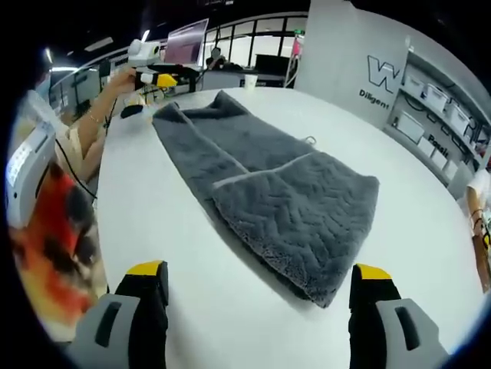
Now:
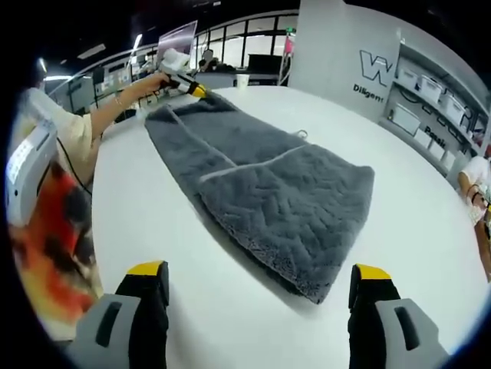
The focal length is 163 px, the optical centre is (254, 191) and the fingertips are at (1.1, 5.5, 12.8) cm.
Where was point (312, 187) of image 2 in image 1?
[321, 196]
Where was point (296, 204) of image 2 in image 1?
[306, 214]
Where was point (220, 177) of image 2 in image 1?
[233, 184]
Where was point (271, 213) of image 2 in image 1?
[283, 221]
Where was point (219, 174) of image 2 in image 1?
[232, 180]
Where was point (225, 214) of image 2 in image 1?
[240, 221]
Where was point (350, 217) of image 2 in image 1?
[356, 228]
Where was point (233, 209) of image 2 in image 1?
[248, 217]
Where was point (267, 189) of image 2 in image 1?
[279, 197]
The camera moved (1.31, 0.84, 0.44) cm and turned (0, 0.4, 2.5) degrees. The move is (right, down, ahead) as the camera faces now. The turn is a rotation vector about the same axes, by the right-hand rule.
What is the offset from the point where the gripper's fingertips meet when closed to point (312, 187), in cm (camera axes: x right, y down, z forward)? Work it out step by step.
Same point in image 1: (321, 196)
Lens distortion: small
With the camera's turn undone = (321, 196) rotated by (0, -0.4, -2.5) degrees = (320, 193)
Parallax in x = 320 - 312 = 8 px, too small to triangulate
Depth ≈ 21.3 cm
Right of the camera ≈ 8.0 cm
Down from the camera ≈ -0.4 cm
From the fingertips = (right, down, depth) - fingertips = (8.0, -0.4, 21.3) - (1.1, 5.5, 12.8) = (6.9, -5.9, 8.5) cm
Between the fingers? no
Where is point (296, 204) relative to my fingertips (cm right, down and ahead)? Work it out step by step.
Same point in image 1: (306, 214)
Lens distortion: too large to triangulate
Depth ≈ 17.5 cm
Right of the camera ≈ 4.7 cm
Down from the camera ≈ 1.5 cm
From the fingertips = (right, down, depth) - fingertips = (4.7, 1.5, 17.5) - (1.1, 5.5, 12.8) = (3.6, -4.0, 4.7) cm
Between the fingers? no
